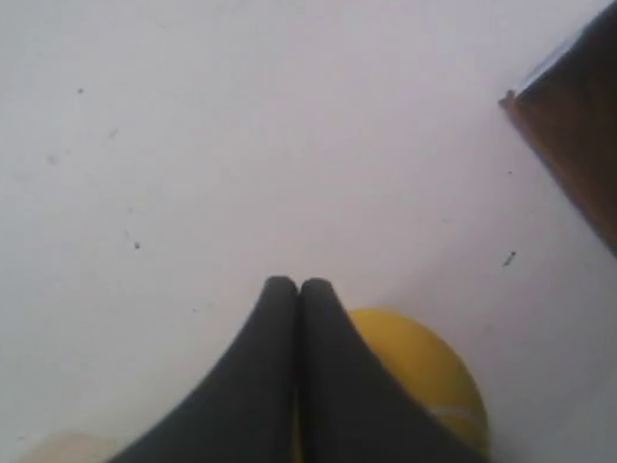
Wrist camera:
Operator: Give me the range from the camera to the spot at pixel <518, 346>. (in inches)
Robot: 7.1
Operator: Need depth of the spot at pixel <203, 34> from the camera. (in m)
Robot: 0.184
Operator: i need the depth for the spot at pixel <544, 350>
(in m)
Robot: 0.182
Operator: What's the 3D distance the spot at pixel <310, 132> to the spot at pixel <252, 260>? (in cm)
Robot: 4.5
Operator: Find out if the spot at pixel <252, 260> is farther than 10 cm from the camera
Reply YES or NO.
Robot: YES.
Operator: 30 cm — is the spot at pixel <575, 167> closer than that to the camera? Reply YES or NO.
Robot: YES.
